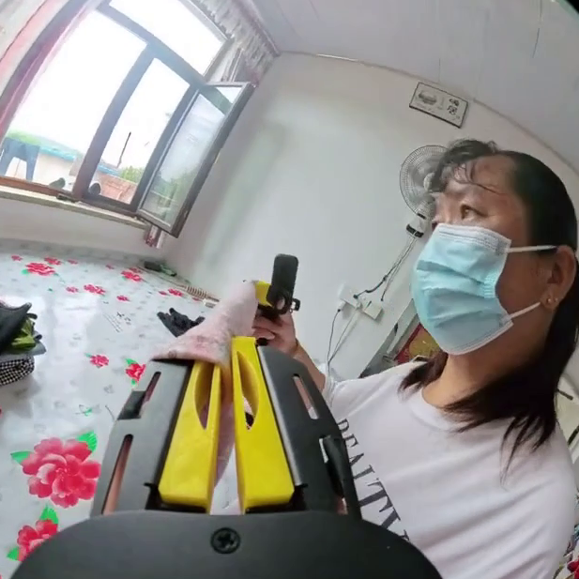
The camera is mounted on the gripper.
Taking depth into account, what's the distance between the point at 5,260 and the point at 199,103? Use cm. No need to be exact. Answer: 202
What is the distance between the camera and the point at 158,448? Use cm. No need to be exact. Answer: 6
Relative to the camera, is the point at 184,309 farther off than the point at 150,434? Reply YES or NO. Answer: YES.
depth of the point at 5,260
Use cm. No need to be exact. Answer: 91
Depth to the point at 199,103, please. Use cm. No need to be exact. Answer: 202
From the camera, how far is the point at 222,169? Use cm. No need to be exact. Answer: 220
